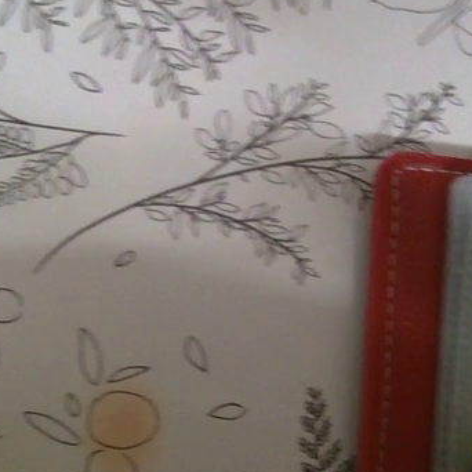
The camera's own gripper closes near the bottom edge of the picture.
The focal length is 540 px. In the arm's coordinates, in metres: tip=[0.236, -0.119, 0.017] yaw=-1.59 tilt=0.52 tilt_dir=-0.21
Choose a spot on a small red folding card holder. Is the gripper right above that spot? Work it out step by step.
Small red folding card holder: at (409, 239)
Where the gripper would land: (212, 446)
Offset right in the picture ≈ 0.035 m
Offset up in the picture ≈ 0.039 m
Picture right, in the arm's axes = (cos(yaw), sin(yaw)) = (cos(-1.59), sin(-1.59)) = (-0.019, -1.000)
Picture up, in the arm's axes = (-sin(yaw), cos(yaw)) = (1.000, -0.019)
Move = offset right × picture right + offset up × picture up = 0.035 × (-0.019, -1.000) + 0.039 × (1.000, -0.019) = (0.038, -0.036) m
New position = tip + move = (0.236, -0.119) + (0.038, -0.036) = (0.274, -0.155) m
Length of the move = √(0.038² + (-0.036)²) = 0.052 m
Lined up (within 0.02 m)? 0.052 ≥ 0.02, so no
